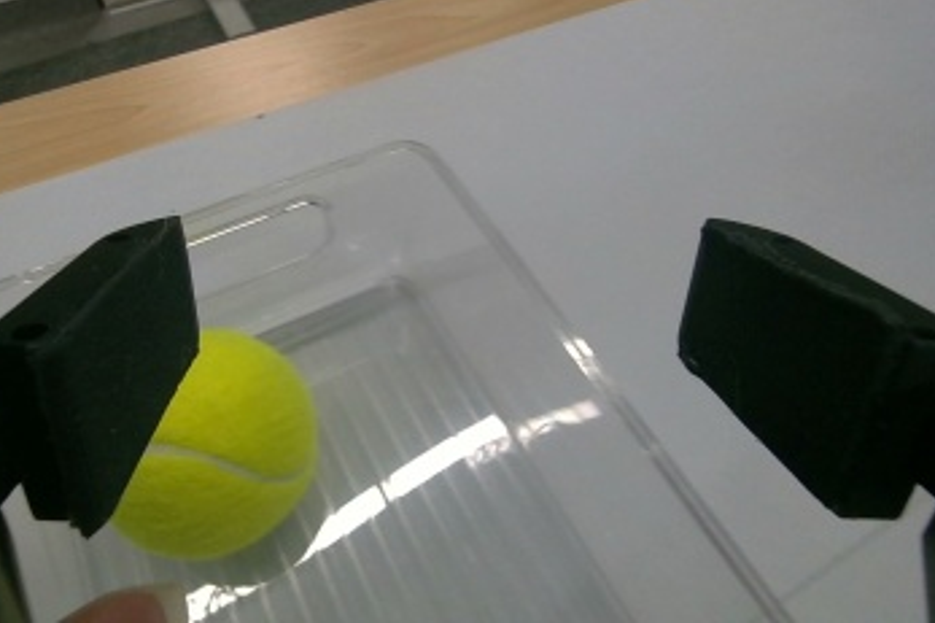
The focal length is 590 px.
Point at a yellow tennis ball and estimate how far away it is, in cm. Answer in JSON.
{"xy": [230, 449], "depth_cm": 15.4}
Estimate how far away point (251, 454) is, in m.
0.156
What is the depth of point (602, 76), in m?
0.336
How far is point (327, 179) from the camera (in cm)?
28.5
